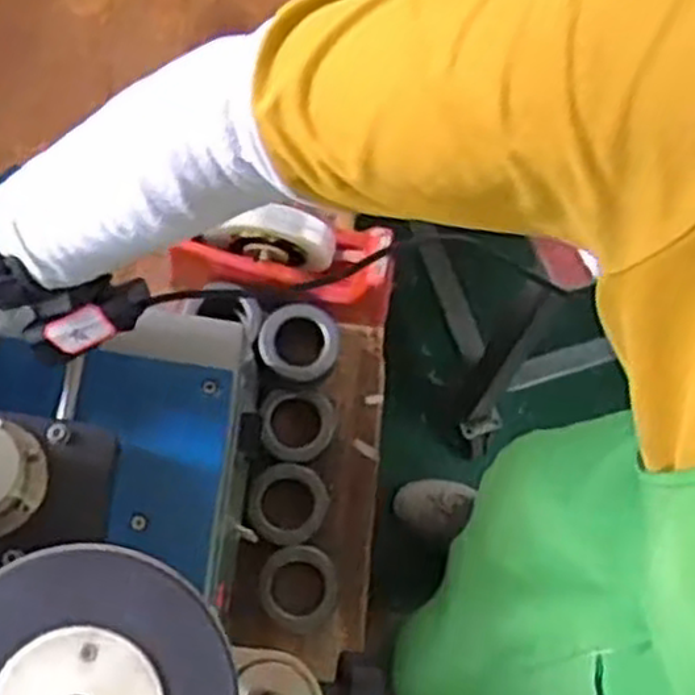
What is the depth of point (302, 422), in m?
0.81
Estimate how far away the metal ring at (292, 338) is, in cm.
81.5
